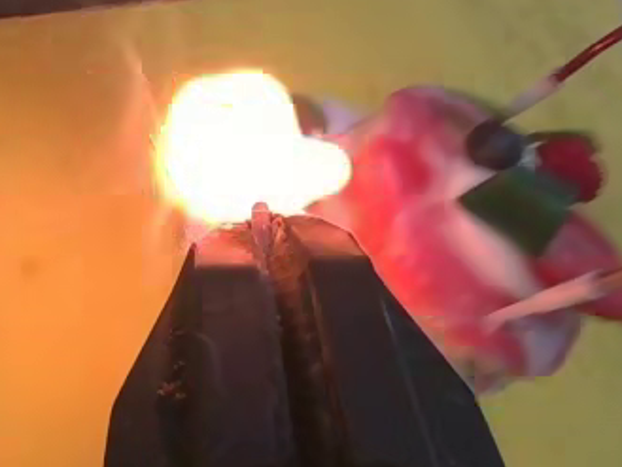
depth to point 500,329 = 18.7 cm
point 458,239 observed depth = 18.5 cm
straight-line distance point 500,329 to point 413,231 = 3.1 cm
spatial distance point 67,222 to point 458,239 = 10.2 cm
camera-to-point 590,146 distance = 20.2 cm
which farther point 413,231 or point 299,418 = point 413,231
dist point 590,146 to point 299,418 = 15.5 cm
